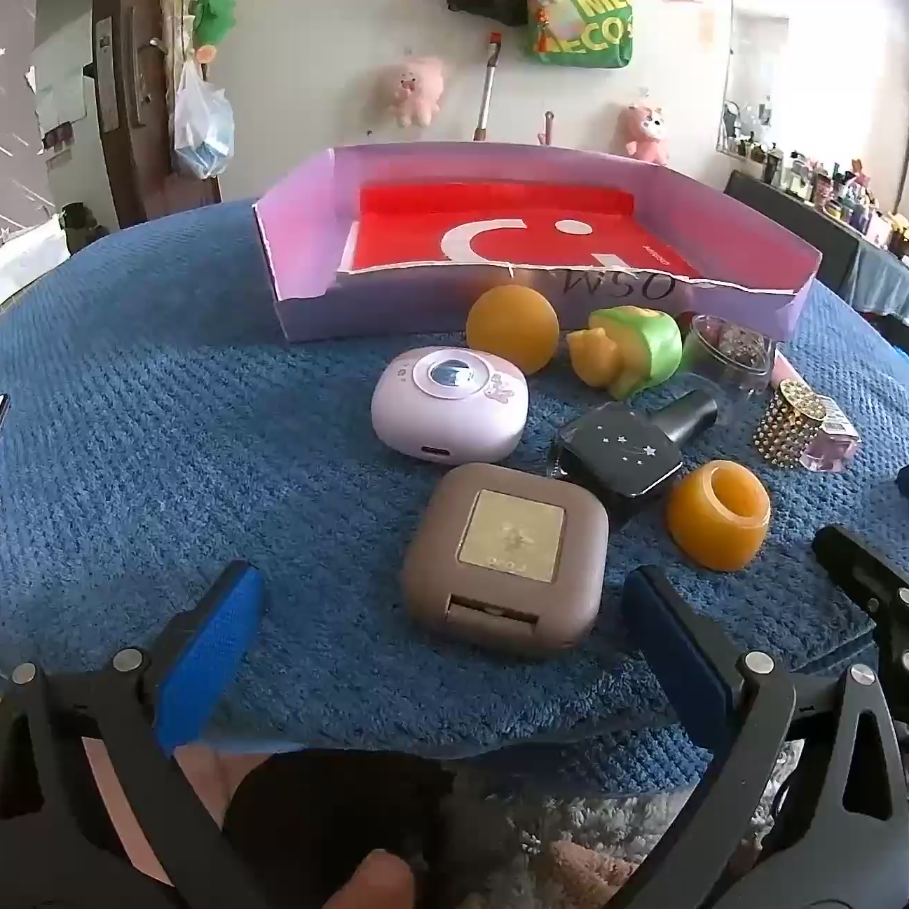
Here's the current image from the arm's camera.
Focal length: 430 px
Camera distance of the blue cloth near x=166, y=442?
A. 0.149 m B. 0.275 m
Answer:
A
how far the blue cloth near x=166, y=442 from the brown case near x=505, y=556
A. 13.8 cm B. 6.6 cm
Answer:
A
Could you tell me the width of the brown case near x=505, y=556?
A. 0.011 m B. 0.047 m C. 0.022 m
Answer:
B
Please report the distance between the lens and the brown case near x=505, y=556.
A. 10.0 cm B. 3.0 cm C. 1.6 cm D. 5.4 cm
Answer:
A
